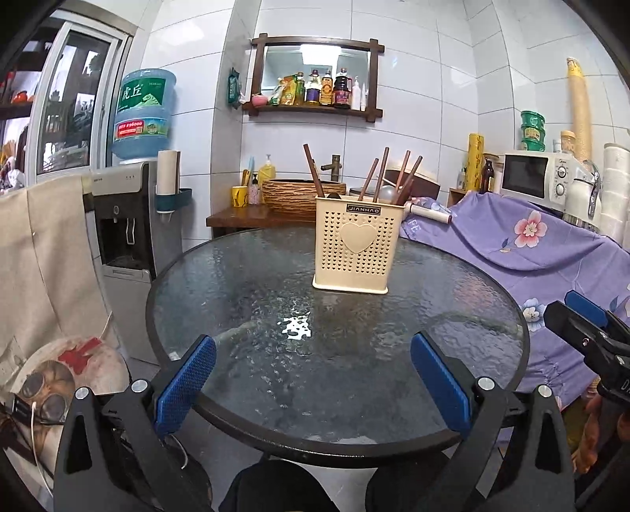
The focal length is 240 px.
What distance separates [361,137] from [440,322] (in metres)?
1.192

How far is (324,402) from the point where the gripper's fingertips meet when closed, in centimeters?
11.9

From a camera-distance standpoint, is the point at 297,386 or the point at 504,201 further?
the point at 504,201

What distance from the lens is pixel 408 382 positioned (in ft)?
0.739

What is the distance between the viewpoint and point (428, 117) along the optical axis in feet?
3.738

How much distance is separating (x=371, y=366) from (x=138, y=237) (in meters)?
0.902

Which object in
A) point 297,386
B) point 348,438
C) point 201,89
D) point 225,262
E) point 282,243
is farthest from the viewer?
point 201,89

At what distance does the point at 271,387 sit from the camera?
215 mm

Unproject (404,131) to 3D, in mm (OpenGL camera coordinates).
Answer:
(525, 776, -1185)

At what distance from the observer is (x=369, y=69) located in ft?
3.342

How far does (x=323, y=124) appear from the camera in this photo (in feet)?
3.893

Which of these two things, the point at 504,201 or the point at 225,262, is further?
the point at 504,201

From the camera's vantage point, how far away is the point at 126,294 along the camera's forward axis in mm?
805

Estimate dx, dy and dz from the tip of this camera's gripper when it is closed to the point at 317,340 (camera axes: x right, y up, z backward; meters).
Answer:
(0.003, -0.059, -0.159)

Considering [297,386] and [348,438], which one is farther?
[297,386]

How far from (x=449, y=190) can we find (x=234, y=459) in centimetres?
176.7

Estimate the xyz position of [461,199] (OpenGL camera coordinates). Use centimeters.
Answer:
(79.9, 35.5, -110.4)

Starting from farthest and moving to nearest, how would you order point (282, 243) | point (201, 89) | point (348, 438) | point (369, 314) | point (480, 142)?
point (480, 142) > point (201, 89) > point (282, 243) > point (369, 314) > point (348, 438)

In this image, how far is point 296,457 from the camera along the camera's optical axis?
0.149 metres

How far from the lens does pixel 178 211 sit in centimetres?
94.5

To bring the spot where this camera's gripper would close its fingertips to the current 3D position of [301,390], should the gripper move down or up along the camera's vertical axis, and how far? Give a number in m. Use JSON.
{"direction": "down", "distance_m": 0.089}

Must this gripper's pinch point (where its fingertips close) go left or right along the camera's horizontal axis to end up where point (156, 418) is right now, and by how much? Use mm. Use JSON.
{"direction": "left", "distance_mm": 52}

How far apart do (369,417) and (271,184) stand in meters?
0.920

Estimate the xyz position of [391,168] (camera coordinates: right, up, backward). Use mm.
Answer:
(392, 486, -1112)

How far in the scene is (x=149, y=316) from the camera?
0.291 metres

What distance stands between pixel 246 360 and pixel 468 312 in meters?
0.367

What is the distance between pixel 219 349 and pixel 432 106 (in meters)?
1.594
